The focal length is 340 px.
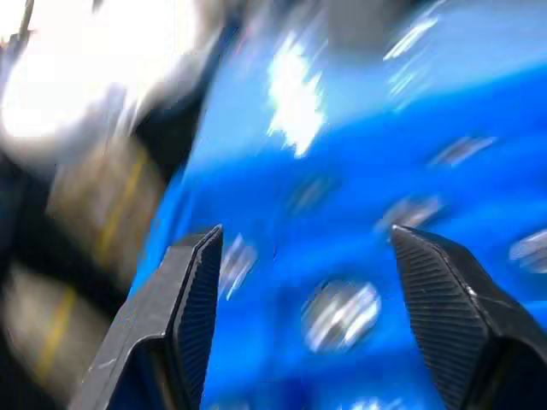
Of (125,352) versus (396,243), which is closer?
(125,352)

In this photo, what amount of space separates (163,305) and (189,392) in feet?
0.06

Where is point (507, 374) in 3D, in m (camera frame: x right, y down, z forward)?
(0.042, 0.030, 0.061)

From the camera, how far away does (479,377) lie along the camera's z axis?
64mm

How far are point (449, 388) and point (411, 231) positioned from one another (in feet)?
0.13

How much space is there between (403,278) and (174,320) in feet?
0.21

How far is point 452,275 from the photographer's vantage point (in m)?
0.07

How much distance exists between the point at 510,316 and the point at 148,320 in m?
0.07

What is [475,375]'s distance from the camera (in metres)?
0.06

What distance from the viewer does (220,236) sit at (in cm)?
9.8

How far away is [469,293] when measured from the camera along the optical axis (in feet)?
0.22

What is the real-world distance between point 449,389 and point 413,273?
0.03 metres

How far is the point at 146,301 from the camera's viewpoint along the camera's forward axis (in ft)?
0.22

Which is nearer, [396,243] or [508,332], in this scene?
[508,332]

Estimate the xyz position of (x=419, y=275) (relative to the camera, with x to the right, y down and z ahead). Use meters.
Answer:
(0.038, 0.017, 0.087)

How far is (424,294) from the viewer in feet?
0.27

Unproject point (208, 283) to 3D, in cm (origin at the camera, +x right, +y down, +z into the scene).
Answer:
(-1.5, 1.8, 8.2)

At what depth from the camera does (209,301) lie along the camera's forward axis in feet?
0.27

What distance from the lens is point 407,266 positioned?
0.10m
